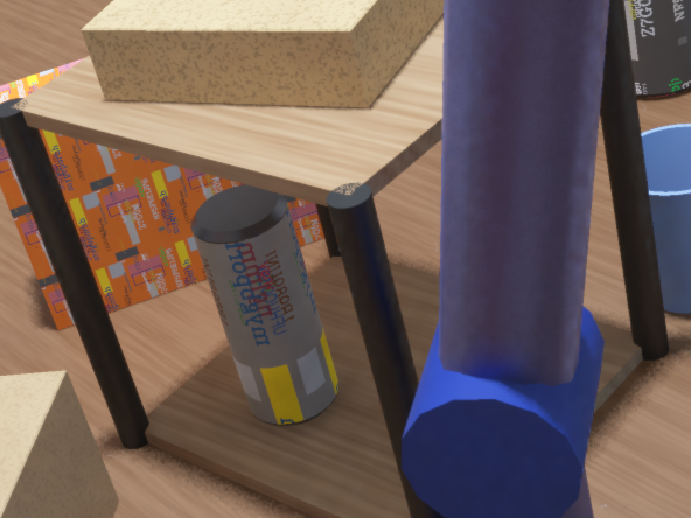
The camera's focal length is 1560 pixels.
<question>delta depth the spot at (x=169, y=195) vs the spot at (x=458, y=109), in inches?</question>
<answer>In this image, the spot at (x=169, y=195) is behind the spot at (x=458, y=109) by roughly 18.2 in.</answer>
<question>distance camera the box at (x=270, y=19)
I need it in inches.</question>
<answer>In this image, the depth of the box at (x=270, y=19) is roughly 28.2 in.</answer>
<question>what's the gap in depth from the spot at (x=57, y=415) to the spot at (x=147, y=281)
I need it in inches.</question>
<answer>Subtracting the depth of the spot at (x=57, y=415) from that of the spot at (x=147, y=281) gives 8.8 in.</answer>
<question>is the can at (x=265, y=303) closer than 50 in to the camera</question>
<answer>Yep</answer>
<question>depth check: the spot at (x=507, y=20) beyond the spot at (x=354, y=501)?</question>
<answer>Nope</answer>
